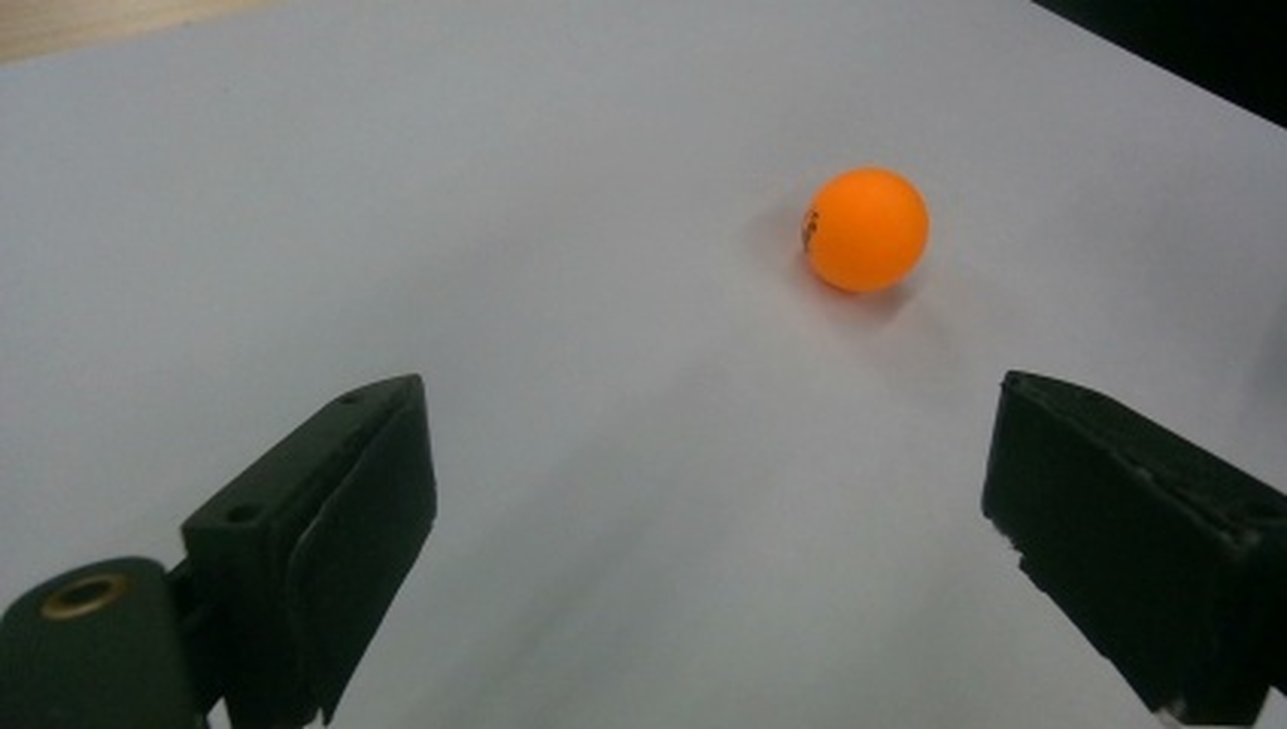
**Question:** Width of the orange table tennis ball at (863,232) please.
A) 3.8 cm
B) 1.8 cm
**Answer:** A) 3.8 cm

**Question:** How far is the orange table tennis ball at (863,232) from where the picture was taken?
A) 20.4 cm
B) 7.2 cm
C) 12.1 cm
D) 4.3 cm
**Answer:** A) 20.4 cm

